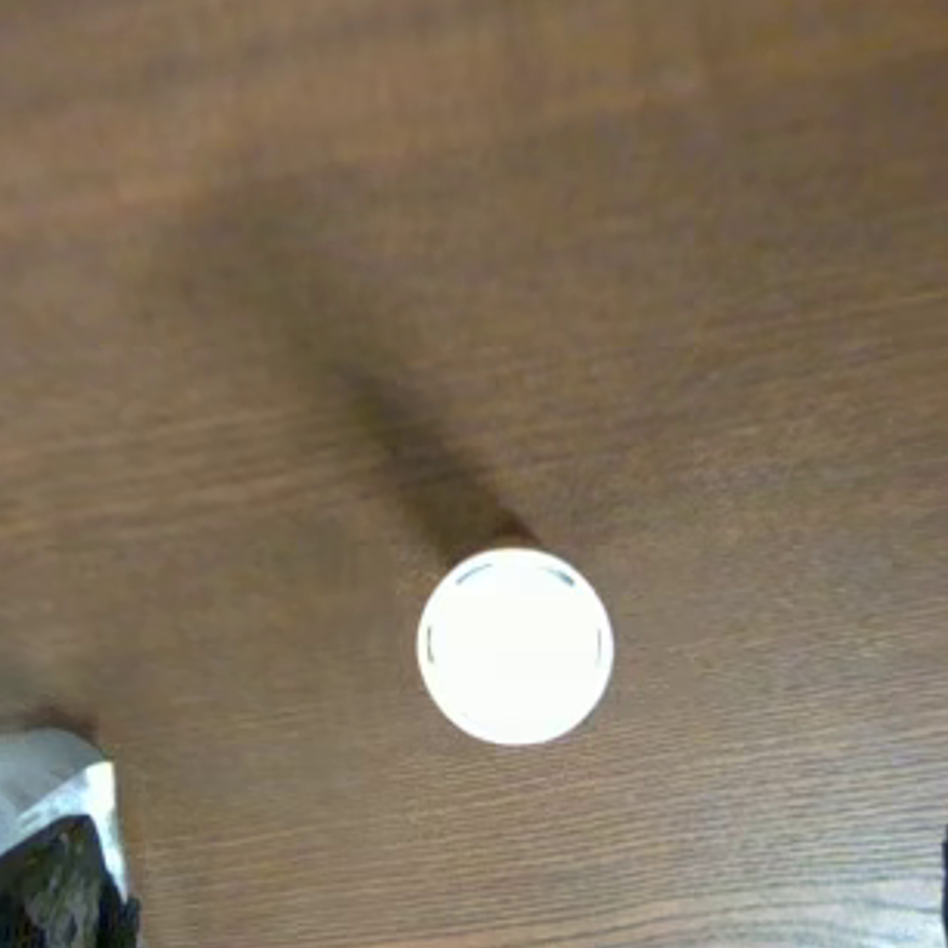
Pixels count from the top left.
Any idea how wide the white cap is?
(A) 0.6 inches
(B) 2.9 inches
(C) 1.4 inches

C

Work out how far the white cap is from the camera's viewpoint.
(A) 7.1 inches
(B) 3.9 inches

A

